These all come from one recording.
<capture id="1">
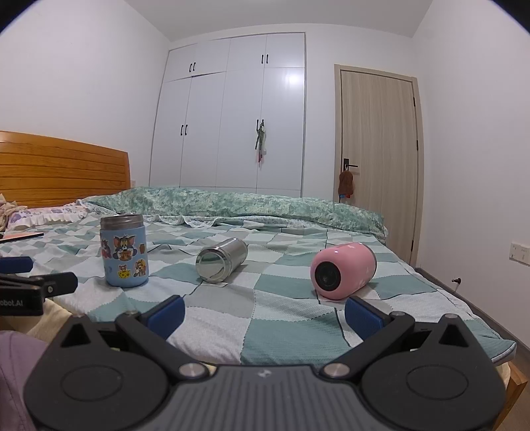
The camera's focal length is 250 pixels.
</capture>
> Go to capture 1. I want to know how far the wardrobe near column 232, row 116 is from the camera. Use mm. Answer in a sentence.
It's roughly 2325 mm from the lens.
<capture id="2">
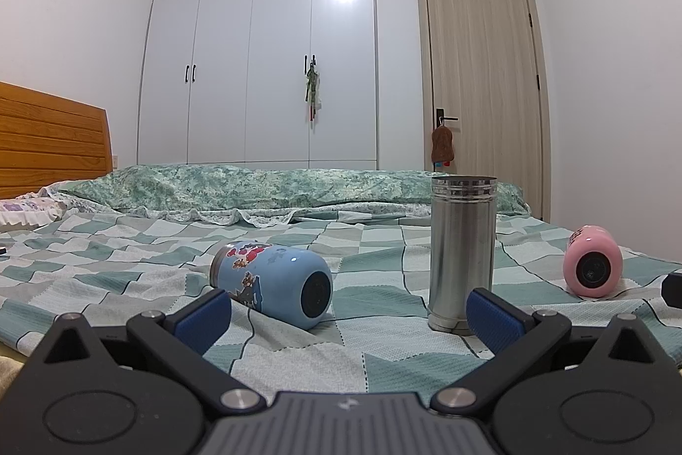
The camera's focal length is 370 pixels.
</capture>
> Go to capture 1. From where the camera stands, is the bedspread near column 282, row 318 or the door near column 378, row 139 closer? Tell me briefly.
the bedspread
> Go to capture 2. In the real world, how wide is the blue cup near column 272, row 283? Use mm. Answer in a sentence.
My estimate is 70 mm.
